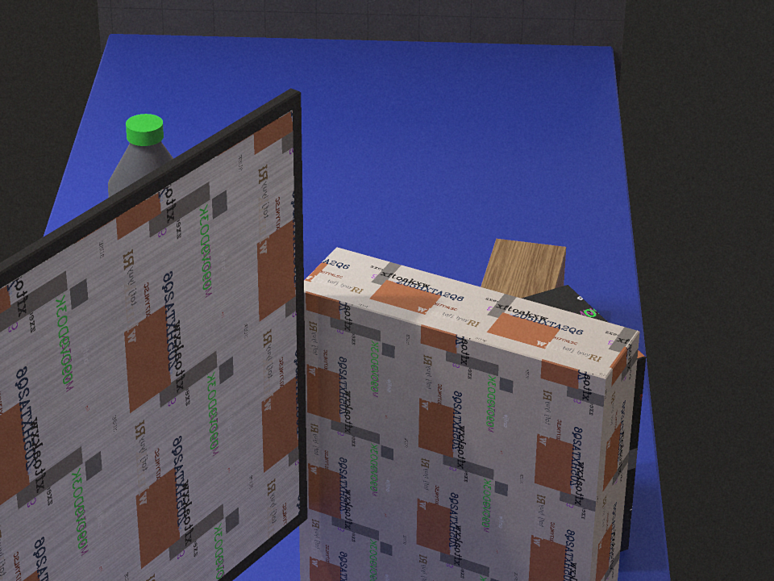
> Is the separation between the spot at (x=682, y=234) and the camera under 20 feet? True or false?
True.
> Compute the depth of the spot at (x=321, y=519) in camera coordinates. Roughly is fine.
I'd estimate 5 feet.
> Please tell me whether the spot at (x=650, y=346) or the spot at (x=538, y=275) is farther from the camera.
I think the spot at (x=650, y=346).
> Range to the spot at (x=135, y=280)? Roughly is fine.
About 4 feet from the camera.
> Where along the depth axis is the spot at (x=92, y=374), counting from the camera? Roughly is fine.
The camera is 4 feet from the spot at (x=92, y=374).
